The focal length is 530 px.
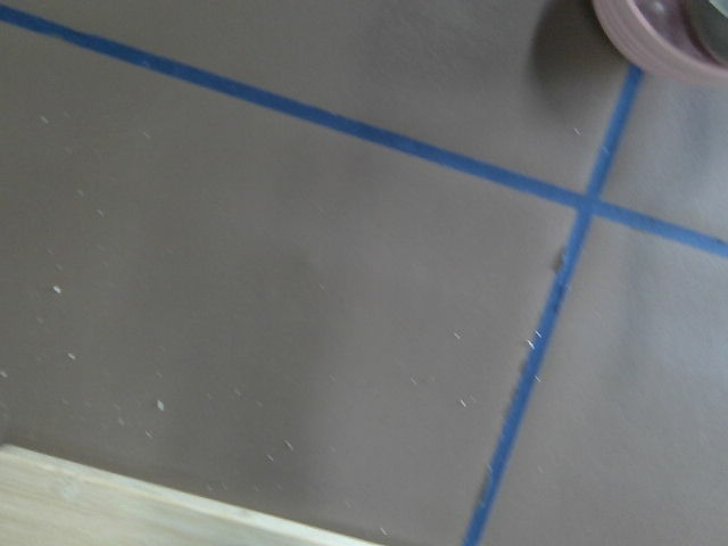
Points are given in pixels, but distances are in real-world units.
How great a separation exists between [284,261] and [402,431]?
0.131 metres

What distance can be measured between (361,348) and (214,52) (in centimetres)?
20.7

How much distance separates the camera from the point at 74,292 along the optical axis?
32.9 cm

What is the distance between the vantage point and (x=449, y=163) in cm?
33.1

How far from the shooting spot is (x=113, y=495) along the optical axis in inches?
12.34

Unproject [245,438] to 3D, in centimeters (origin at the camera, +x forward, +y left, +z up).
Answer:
(33.1, 7.6, -10.5)

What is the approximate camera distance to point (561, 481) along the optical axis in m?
0.335

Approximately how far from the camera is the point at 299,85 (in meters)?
0.329

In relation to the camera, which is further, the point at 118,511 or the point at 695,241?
the point at 695,241

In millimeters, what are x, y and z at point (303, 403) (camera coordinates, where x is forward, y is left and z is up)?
(332, 39, -83)

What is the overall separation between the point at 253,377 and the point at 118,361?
0.277 ft

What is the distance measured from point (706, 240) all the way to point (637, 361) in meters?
0.089

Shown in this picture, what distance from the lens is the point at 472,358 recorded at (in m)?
0.333

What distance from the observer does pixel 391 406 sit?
1.092 ft

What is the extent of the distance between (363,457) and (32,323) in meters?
0.224

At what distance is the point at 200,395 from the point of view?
0.331 m

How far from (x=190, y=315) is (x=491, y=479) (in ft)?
0.712

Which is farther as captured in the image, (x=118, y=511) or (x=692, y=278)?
(x=692, y=278)

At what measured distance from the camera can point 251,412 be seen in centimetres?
33.1

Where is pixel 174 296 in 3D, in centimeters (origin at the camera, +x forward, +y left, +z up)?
(33.0, 12.0, -1.6)
